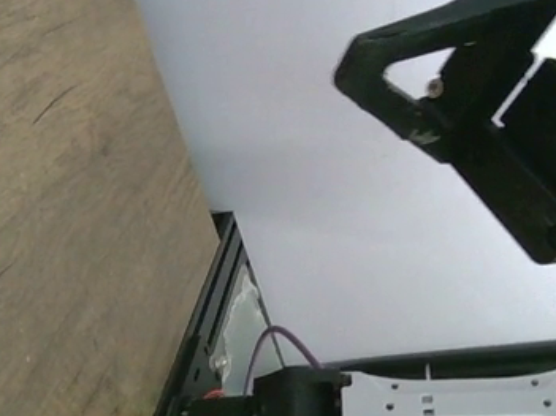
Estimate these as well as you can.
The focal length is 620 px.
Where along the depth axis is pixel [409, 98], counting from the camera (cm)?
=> 18.1cm
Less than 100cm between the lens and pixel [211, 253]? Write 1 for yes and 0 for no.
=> 1
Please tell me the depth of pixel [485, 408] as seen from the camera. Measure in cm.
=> 46.4cm
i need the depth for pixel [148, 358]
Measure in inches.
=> 20.2in
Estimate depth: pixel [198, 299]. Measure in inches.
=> 25.2in
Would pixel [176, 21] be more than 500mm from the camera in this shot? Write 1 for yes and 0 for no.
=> 1
